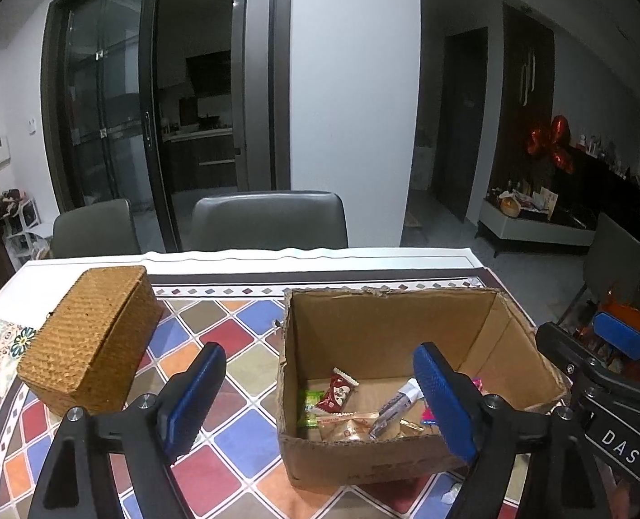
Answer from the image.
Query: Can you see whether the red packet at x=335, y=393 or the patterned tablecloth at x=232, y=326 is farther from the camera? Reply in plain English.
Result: I think the patterned tablecloth.
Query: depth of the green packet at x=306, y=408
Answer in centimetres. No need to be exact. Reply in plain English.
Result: Its depth is about 27 cm.
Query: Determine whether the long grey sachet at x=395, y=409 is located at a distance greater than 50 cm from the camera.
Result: No.
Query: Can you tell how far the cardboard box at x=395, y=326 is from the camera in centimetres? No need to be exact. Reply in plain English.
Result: Its depth is about 27 cm.
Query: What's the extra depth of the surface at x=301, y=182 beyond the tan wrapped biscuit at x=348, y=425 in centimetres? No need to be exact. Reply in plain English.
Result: My estimate is 102 cm.
